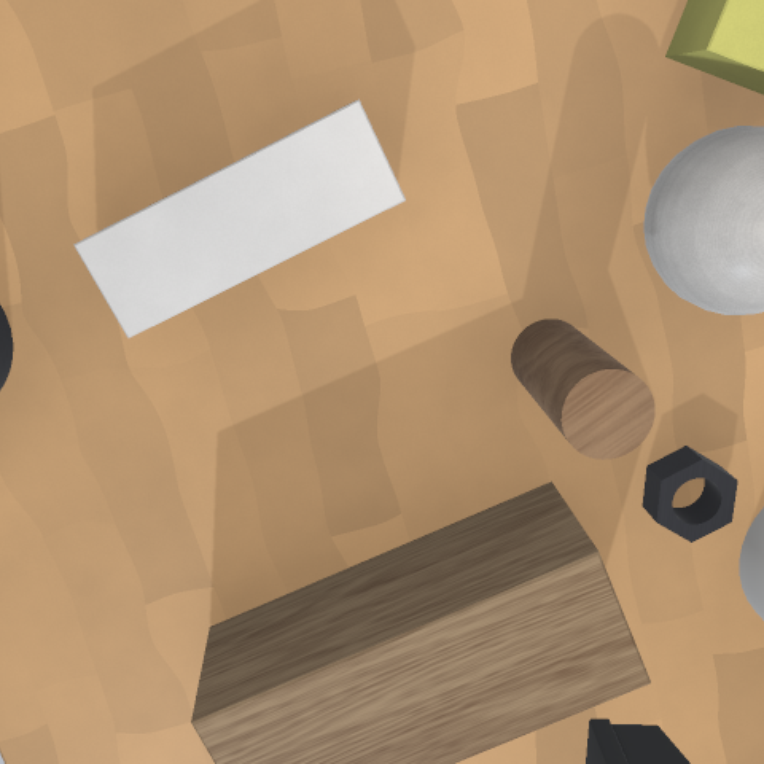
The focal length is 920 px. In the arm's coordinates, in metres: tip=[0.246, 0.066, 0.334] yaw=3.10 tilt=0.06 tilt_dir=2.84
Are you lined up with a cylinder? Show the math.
Cylinder: pixel (583, 389)
Spot straight below the gripper: (297, 312)
Offset right in the picture ~ 0.093 m
Offset up in the picture ~ -0.009 m
Picture right, in the arm's axes = (cos(yaw), sin(yaw)) = (cos(3.10), sin(3.10)) = (-0.999, 0.042)
Picture up, in the arm's axes = (-sin(yaw), cos(yaw)) = (-0.042, -0.999)
Move = offset right * picture right + offset up * picture up = 0.093 * (-0.999, 0.042) + (-0.009) * (-0.042, -0.999) = (-0.093, 0.013) m
Target = tip + move = (0.246, 0.066) + (-0.093, 0.013) = (0.153, 0.079) m
Distance to move = sqrt((-0.093)**2 + 0.013**2) = 0.094 m
Lined up (within 0.02 m)? 0.094 >= 0.02, so no
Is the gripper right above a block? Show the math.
Block: pixel (242, 220)
Spot straight below the gripper: (297, 312)
Offset right in the picture ~ -0.018 m
Offset up in the picture ~ 0.039 m
Picture right, in the arm's axes = (cos(yaw), sin(yaw)) = (cos(3.10), sin(3.10)) = (-0.999, 0.042)
Picture up, in the arm's axes = (-sin(yaw), cos(yaw)) = (-0.042, -0.999)
Move = offset right * picture right + offset up * picture up = -0.018 * (-0.999, 0.042) + 0.039 * (-0.042, -0.999) = (0.016, -0.040) m
Target = tip + move = (0.246, 0.066) + (0.016, -0.040) = (0.262, 0.026) m
Distance to move = sqrt(0.016**2 + (-0.040)**2) = 0.043 m
Lined up (within 0.02 m)? 0.043 >= 0.02, so no
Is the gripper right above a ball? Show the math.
Ball: pixel (745, 220)
Spot straight below the gripper: (297, 312)
Offset right in the picture ~ 0.147 m
Offset up in the picture ~ 0.043 m
Picture right, in the arm's axes = (cos(yaw), sin(yaw)) = (cos(3.10), sin(3.10)) = (-0.999, 0.042)
Picture up, in the arm's axes = (-sin(yaw), cos(yaw)) = (-0.042, -0.999)
Move = offset right * picture right + offset up * picture up = 0.147 * (-0.999, 0.042) + 0.043 * (-0.042, -0.999) = (-0.149, -0.037) m
Target = tip + move = (0.246, 0.066) + (-0.149, -0.037) = (0.097, 0.029) m
Distance to move = sqrt((-0.149)**2 + (-0.037)**2) = 0.154 m
Lined up (within 0.02 m)? 0.154 >= 0.02, so no
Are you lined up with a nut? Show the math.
Nut: pixel (704, 508)
Spot straight below the gripper: (297, 312)
Offset right in the picture ~ 0.171 m
Offset up in the picture ~ -0.083 m
Picture right, in the arm's axes = (cos(yaw), sin(yaw)) = (cos(3.10), sin(3.10)) = (-0.999, 0.042)
Picture up, in the arm's axes = (-sin(yaw), cos(yaw)) = (-0.042, -0.999)
Move = offset right * picture right + offset up * picture up = 0.171 * (-0.999, 0.042) + (-0.083) * (-0.042, -0.999) = (-0.167, 0.090) m
Target = tip + move = (0.246, 0.066) + (-0.167, 0.090) = (0.079, 0.156) m
Distance to move = sqrt((-0.167)**2 + 0.090**2) = 0.190 m
Lined up (within 0.02 m)? 0.190 >= 0.02, so no
